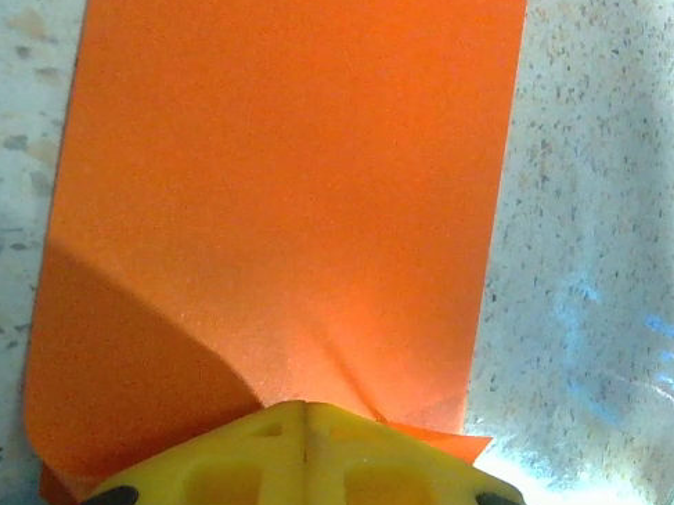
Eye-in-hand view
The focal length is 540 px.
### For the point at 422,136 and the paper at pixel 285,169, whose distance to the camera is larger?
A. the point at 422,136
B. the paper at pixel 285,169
A.

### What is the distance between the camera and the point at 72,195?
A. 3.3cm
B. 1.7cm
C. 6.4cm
C.

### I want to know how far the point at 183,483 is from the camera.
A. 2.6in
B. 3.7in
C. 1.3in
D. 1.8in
A.

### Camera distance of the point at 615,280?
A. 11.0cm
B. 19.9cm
B.

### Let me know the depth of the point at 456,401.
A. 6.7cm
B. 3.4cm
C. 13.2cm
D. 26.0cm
C.

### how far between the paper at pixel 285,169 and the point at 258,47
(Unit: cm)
1.9cm

